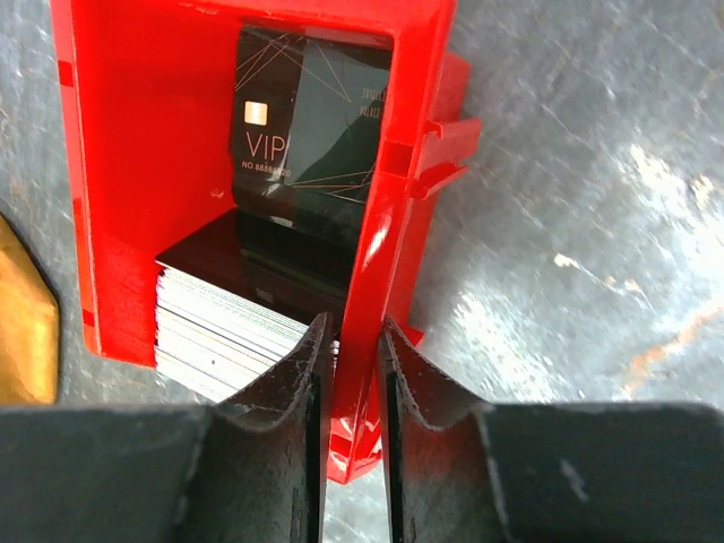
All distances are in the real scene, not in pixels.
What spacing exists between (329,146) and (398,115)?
3.17 inches

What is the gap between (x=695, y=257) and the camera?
0.15 meters

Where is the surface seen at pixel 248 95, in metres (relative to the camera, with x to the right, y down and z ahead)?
(-0.047, -0.074, 0.184)

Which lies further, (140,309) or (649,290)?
(140,309)

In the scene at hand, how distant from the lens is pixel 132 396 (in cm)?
31.9

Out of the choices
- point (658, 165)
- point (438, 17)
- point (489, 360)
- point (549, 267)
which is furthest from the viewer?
point (489, 360)

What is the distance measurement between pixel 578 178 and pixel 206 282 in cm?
14.3

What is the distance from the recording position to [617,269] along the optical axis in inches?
6.39

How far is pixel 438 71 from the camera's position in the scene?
0.316 feet

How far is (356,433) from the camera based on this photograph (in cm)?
13.9

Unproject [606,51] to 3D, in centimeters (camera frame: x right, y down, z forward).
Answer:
(8.1, -7.2, 14.3)

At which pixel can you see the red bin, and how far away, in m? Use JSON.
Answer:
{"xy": [114, 170], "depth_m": 0.157}

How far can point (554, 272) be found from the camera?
0.563 feet

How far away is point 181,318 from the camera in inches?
7.13

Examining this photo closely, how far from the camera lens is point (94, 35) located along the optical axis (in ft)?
0.44

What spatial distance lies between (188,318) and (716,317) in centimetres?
19.7

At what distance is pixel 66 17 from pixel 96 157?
4.2 cm

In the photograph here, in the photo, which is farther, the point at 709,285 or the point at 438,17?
the point at 709,285
